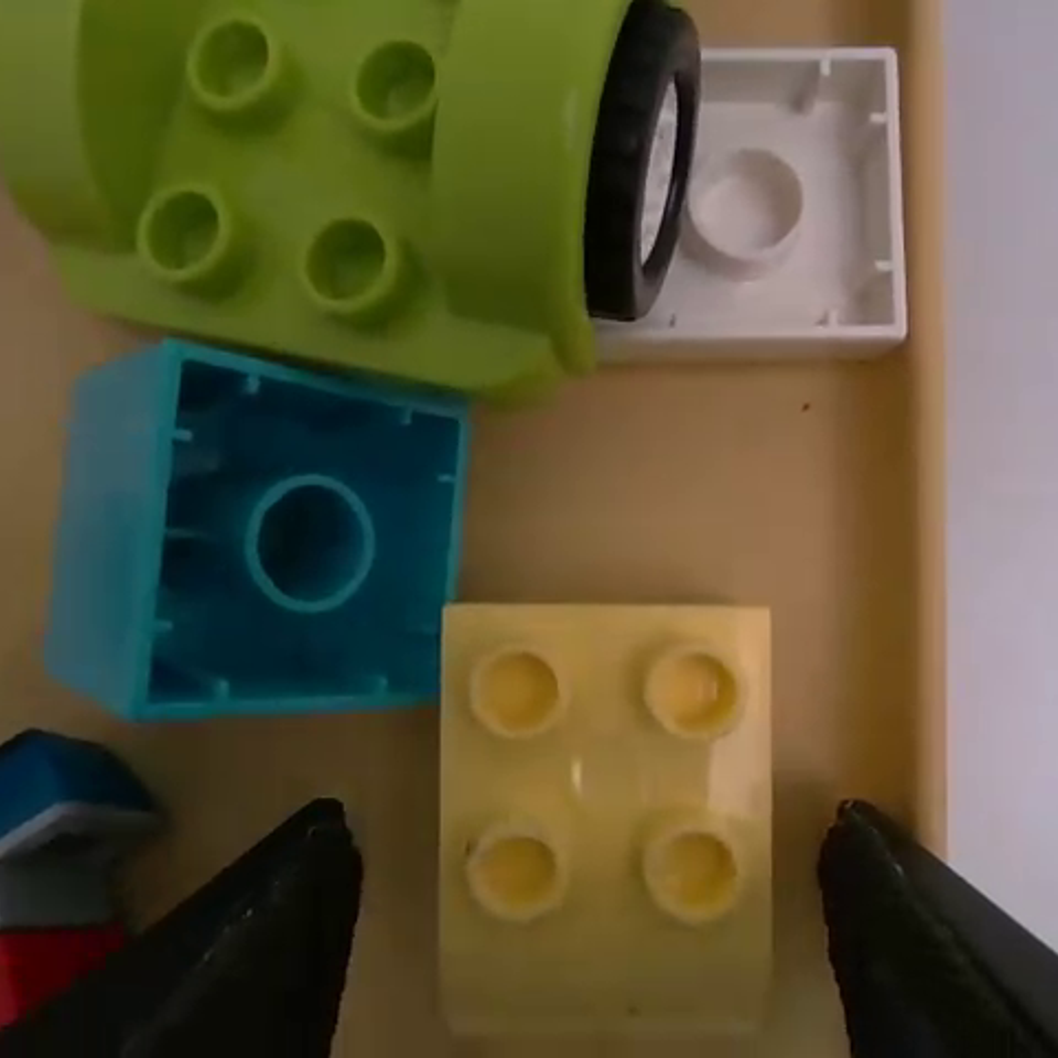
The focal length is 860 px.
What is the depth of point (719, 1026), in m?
0.083
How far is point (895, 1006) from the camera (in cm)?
7.6
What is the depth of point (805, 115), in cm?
9.5
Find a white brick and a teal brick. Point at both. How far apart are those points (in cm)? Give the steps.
White brick: at (829, 199), depth: about 9.5 cm
Teal brick: at (309, 543), depth: about 8.7 cm
Difference across the image: about 6.7 cm
Depth difference = 9.5 - 8.7 = 0.8 cm
Total distance = sqrt(difference across the image^2 + depth difference^2) = sqrt(6.7^2 + 0.8^2) = 6.7 cm
